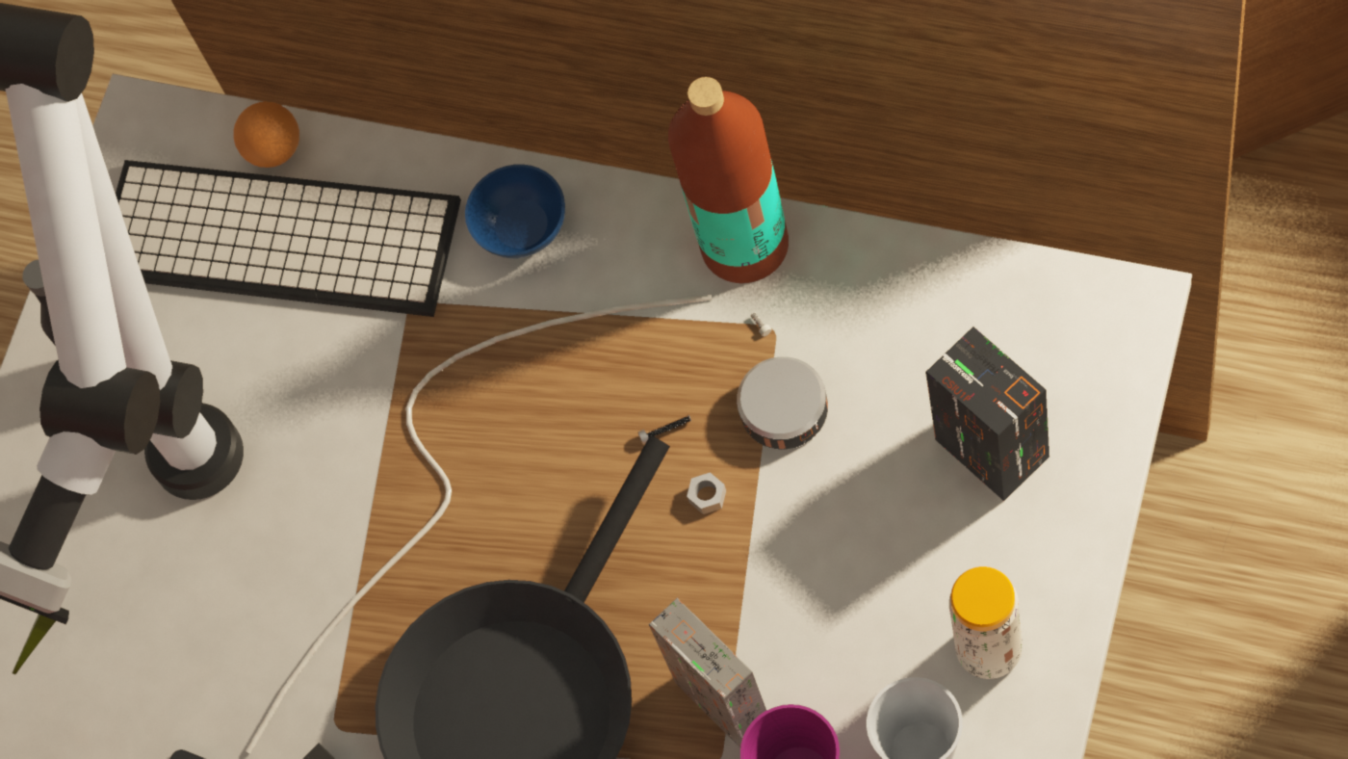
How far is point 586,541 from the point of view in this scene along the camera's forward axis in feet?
9.136

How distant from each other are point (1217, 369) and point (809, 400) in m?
0.983

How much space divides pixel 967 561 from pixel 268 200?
80.2cm

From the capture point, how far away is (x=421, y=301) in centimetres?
289.3

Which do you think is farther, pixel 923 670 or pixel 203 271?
pixel 203 271

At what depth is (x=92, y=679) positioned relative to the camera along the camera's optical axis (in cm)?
279.9

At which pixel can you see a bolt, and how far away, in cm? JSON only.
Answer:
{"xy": [662, 429], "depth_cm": 280.8}

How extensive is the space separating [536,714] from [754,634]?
0.216 m

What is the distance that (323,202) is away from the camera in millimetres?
2950

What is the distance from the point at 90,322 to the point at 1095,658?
95.5 cm

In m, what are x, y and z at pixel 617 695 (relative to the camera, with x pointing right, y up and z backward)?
(-0.052, -0.292, -2.697)

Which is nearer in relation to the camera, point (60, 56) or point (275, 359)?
point (60, 56)

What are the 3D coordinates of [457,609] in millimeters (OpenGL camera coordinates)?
(-203, -215, -2742)

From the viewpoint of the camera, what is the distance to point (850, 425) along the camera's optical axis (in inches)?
110.04

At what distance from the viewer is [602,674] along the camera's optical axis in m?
2.726

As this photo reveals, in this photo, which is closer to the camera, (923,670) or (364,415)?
(923,670)

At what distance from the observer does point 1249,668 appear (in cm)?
344.1

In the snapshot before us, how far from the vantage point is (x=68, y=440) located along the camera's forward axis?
241.6cm
